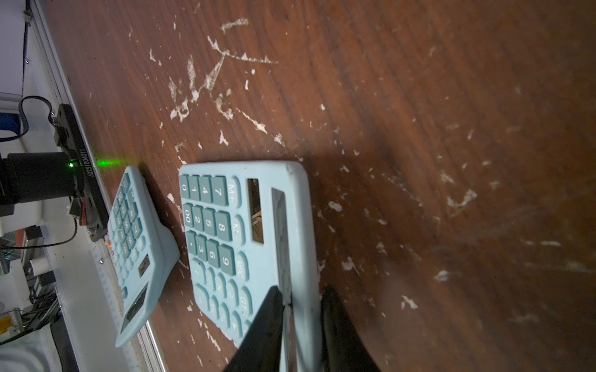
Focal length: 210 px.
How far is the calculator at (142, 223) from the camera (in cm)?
19.3
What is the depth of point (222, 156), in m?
0.16
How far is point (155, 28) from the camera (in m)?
0.19
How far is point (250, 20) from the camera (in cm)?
12.8
